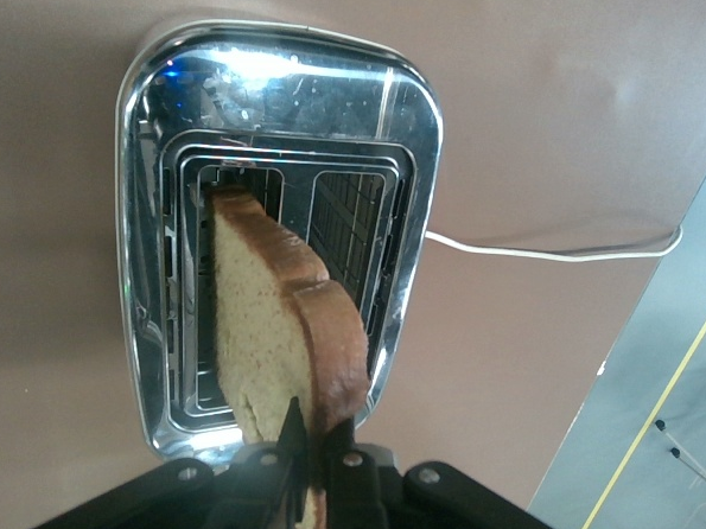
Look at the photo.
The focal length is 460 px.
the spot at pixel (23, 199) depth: 335 mm.
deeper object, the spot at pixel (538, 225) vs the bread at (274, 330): The spot at pixel (538, 225).
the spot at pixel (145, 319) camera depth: 220 mm.
